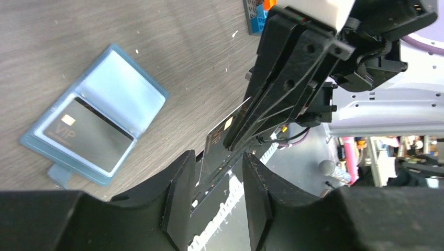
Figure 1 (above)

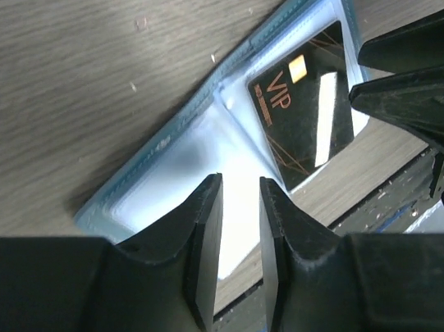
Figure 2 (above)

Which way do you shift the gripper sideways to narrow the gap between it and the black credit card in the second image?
Right
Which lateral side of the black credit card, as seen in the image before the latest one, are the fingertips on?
Right
